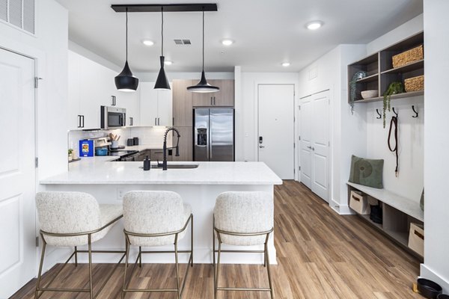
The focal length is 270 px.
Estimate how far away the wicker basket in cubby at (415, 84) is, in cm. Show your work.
Opposite edges: (404, 83), (424, 83)
Physical span ≈ 20.1 cm
Apparent span = 424 - 404 = 20 px
Depth = focal length × physical span / apparent span = 270 × 20.1 / 20 = 271.4 cm
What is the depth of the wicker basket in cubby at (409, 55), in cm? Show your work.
Opposite edges: (391, 64), (423, 51)
Physical span ≈ 35.4 cm
Apparent span = √((423 - 391)² + (64 - 51)²) = 35 px
Depth = focal length × physical span / apparent span = 270 × 35.4 / 35 = 273.1 cm
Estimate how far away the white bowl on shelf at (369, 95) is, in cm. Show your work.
Opposite edges: (360, 95), (378, 93)
Physical span ≈ 22.4 cm
Apparent span = √((378 - 360)² + (95 - 93)²) = 18 px
Depth = focal length × physical span / apparent span = 270 × 22.4 / 18 = 336.0 cm
